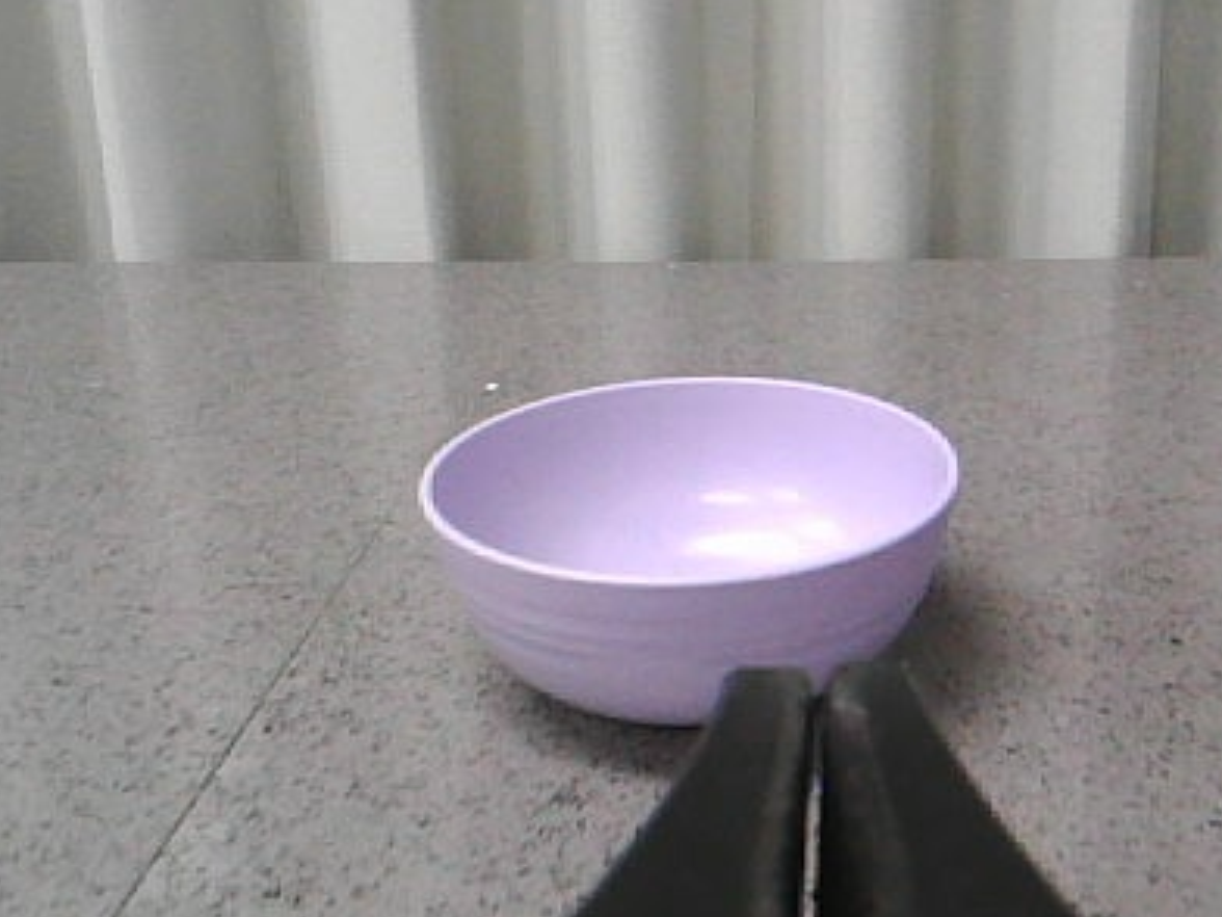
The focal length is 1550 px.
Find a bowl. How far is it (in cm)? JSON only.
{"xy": [653, 538], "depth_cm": 43.3}
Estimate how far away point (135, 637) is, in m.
0.423
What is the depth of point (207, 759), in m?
0.366
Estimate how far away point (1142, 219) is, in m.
0.823
